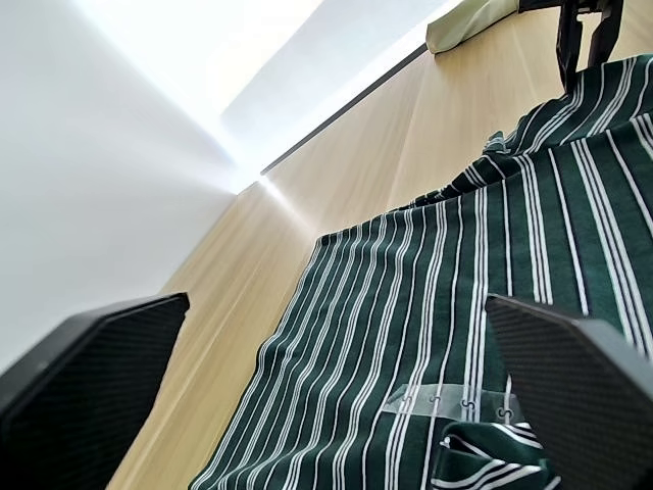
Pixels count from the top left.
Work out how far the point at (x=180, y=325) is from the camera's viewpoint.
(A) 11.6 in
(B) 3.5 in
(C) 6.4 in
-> (B)
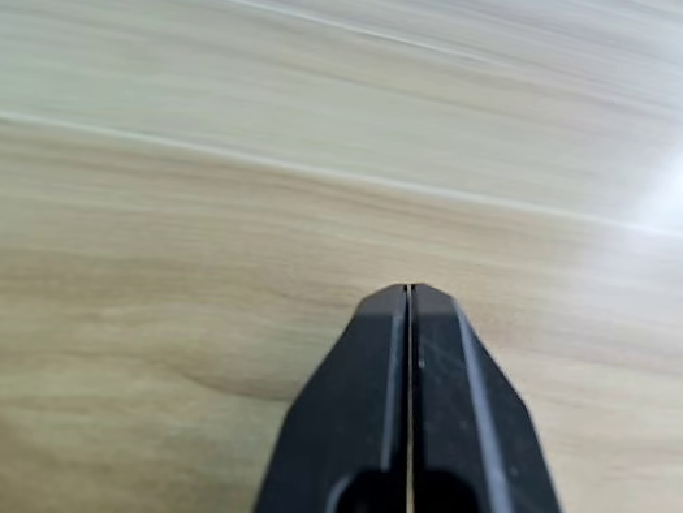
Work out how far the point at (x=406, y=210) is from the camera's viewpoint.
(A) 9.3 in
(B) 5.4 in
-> (B)
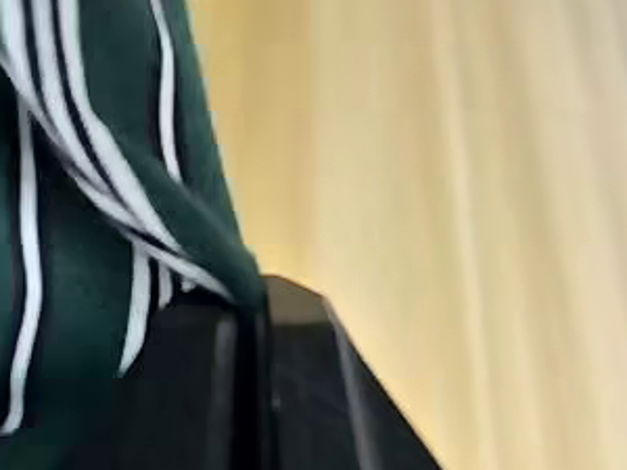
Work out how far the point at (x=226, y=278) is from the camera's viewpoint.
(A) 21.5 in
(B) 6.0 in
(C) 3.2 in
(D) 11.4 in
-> (C)
